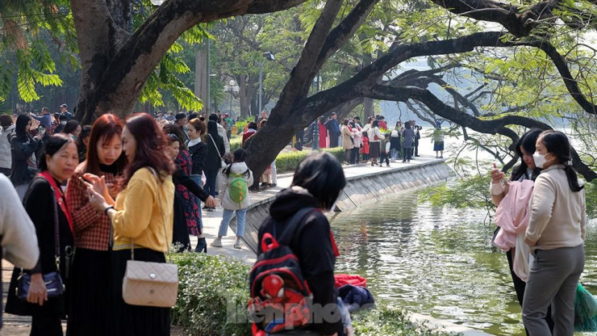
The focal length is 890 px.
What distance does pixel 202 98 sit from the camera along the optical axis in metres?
26.1

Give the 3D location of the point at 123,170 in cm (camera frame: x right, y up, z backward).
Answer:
(-106, -2, -537)

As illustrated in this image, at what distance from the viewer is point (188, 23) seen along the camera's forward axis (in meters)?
10.6

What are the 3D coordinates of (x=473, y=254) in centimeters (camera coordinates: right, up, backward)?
(312, -153, -1584)

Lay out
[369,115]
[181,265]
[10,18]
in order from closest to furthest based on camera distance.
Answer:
[181,265]
[10,18]
[369,115]

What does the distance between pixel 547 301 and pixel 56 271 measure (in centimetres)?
322

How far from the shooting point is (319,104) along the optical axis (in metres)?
16.3

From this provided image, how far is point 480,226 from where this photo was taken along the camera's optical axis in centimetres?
1983

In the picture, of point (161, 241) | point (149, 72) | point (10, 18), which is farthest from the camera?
point (10, 18)

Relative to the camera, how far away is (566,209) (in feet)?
19.4

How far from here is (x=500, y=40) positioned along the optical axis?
13.9 meters

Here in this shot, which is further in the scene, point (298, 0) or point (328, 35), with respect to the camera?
point (328, 35)

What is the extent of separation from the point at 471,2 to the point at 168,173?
28.0 ft

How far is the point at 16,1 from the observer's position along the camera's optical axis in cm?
1466

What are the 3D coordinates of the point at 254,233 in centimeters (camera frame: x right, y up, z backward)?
(-79, -116, -1588)

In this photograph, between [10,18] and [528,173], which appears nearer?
[528,173]

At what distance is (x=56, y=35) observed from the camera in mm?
15609

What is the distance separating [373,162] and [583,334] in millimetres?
23386

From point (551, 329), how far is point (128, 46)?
6391mm

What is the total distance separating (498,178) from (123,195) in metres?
2.84

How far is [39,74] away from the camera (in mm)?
15898

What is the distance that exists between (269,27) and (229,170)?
32482 millimetres

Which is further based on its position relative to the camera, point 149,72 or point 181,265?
point 149,72
